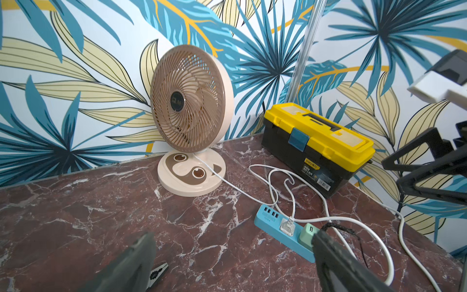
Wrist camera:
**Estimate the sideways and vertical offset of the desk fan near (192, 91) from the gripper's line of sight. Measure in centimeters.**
Approximately 9.0 cm to the left and 2.3 cm up.

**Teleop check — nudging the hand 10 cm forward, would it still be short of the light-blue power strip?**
yes

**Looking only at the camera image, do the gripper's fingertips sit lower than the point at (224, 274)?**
No.

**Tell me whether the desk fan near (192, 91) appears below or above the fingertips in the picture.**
In the picture, the desk fan near (192, 91) is above the fingertips.

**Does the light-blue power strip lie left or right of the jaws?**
Looks like right.

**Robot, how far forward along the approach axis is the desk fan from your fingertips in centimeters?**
31.0 cm along the approach axis.

